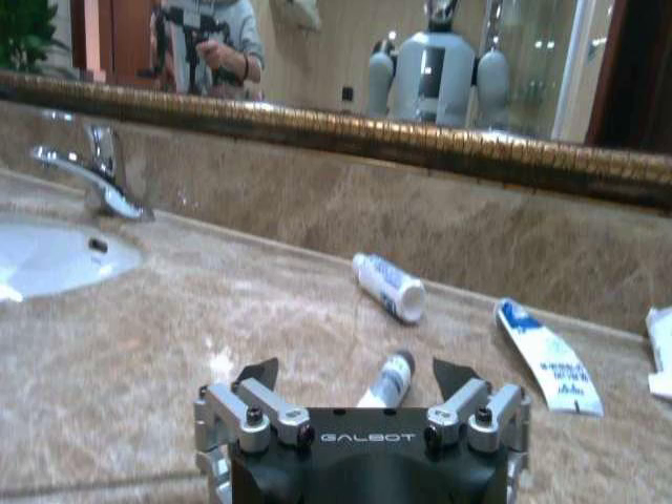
From the lens, point <219, 402> is about 5.4 in away.
The distance between the lens and point <330, 431> is 4.9 in.
Depth-wise, point <412, 372> exceeds point <271, 417> by 5.6 in.
With point <288, 412> set to zero depth, point <478, 363> sits at 8.5 in.
The distance from the camera to point <320, 432> is 4.9 in.
